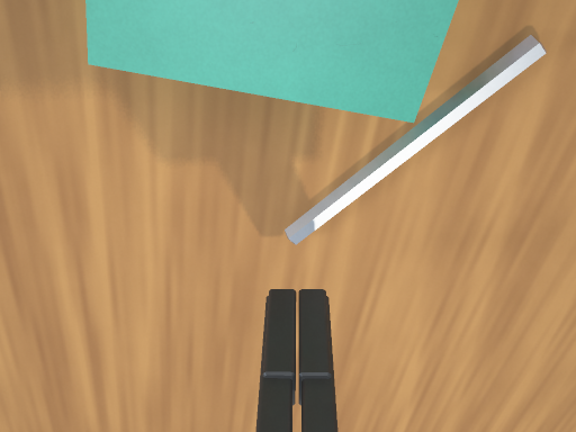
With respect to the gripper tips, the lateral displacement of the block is 4 millimeters left.
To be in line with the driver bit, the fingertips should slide 30 millimeters right.
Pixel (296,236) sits 21 millimeters from the gripper's fingertips.
